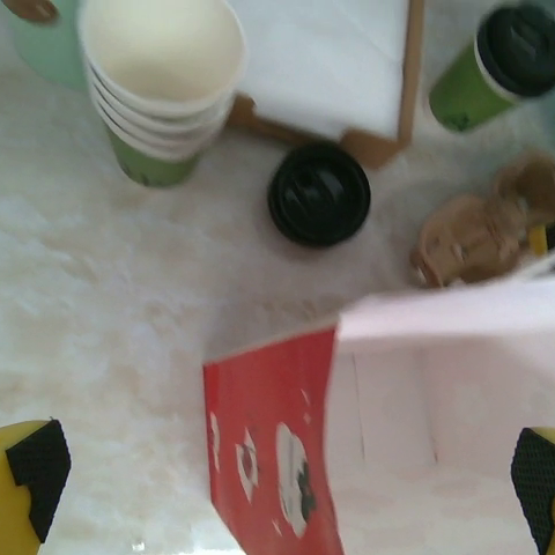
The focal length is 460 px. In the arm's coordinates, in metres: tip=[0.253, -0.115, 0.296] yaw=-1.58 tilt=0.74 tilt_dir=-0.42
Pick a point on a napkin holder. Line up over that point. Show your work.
Napkin holder: at (374, 147)
Where the gripper would land: (166, 396)
Error right in the image ~ 0.167 m
Error up in the image ~ 0.221 m
Image right, in the arm's axes = (cos(yaw), sin(yaw)) = (cos(-1.58), sin(-1.58)) = (-0.009, -1.000)
Image up, in the arm's axes = (-sin(yaw), cos(yaw)) = (1.000, -0.009)
Move = error right * image right + error up * image up = 0.167 * (-0.009, -1.000) + 0.221 * (1.000, -0.009) = (0.219, -0.169) m
New position = tip + move = (0.253, -0.115) + (0.219, -0.169) = (0.472, -0.284) m
Length of the move = sqrt(0.219**2 + (-0.169)**2) = 0.277 m
Lined up already (within 0.02 m)? 0.277 >= 0.02, so no
